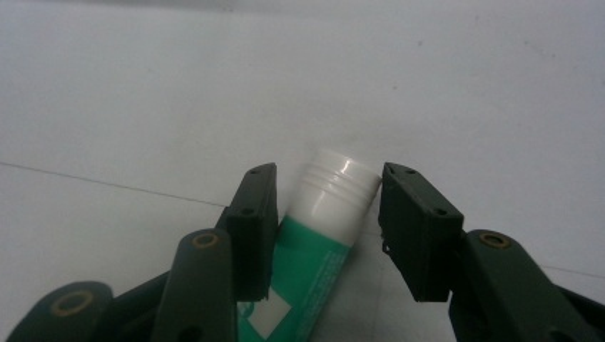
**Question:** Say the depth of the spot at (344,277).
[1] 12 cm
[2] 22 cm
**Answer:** [1] 12 cm

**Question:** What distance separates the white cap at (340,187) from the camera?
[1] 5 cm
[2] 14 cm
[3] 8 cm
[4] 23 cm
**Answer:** [3] 8 cm

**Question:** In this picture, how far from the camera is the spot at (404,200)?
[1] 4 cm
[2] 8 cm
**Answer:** [2] 8 cm

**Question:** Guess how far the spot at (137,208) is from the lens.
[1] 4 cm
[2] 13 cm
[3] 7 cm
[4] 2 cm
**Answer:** [2] 13 cm

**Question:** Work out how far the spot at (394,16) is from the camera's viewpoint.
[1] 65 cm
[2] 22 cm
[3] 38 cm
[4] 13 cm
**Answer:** [4] 13 cm

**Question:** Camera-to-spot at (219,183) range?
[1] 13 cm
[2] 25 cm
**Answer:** [1] 13 cm

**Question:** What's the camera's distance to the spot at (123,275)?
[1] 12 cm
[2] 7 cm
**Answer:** [1] 12 cm

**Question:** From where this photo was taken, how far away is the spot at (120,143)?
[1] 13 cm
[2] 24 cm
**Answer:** [1] 13 cm

